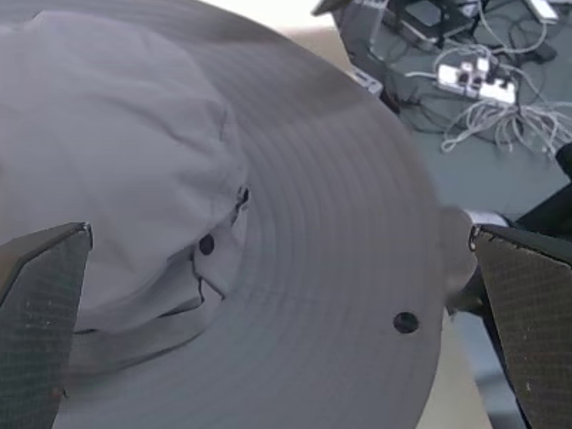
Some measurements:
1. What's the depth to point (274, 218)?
About 0.267 meters.
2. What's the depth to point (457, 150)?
About 1.459 meters.
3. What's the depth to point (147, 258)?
About 0.175 meters.
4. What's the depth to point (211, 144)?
About 0.200 meters.
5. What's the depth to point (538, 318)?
About 0.088 meters.
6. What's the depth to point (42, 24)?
About 0.196 meters.
